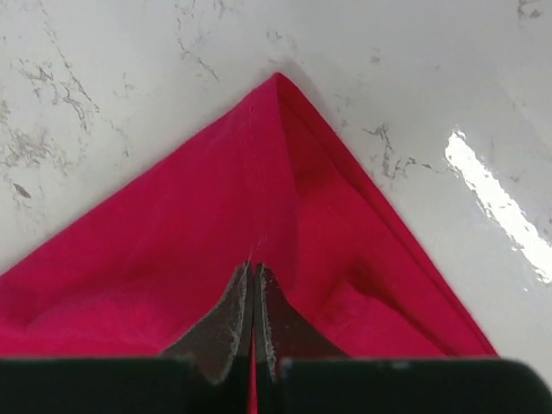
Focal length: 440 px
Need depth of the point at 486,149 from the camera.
7.4 inches
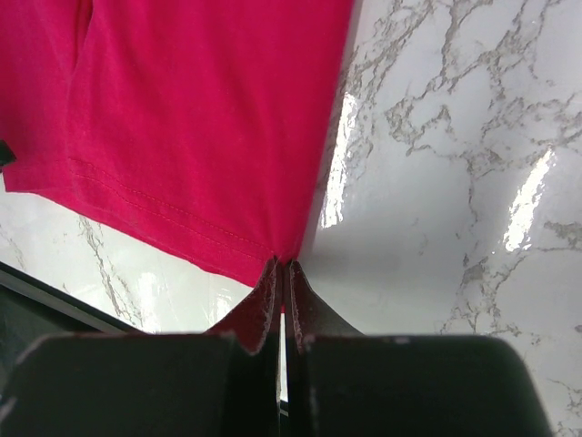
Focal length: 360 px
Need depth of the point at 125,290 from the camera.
8.4 inches
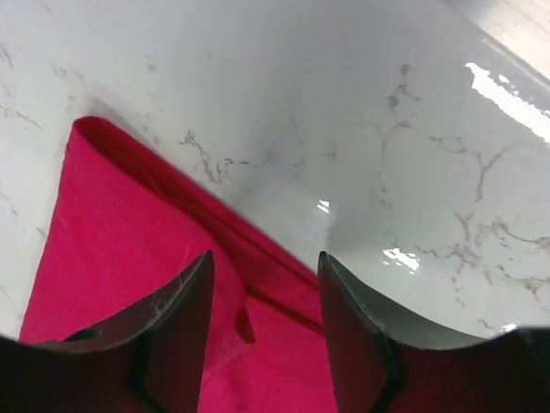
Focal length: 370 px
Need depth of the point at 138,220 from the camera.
6.9 inches
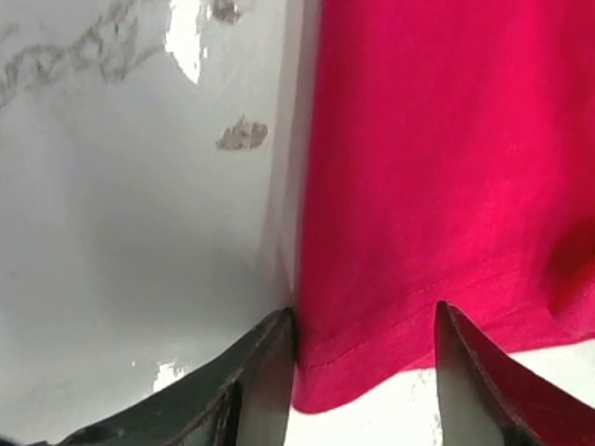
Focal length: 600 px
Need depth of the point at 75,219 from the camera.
4.7 inches
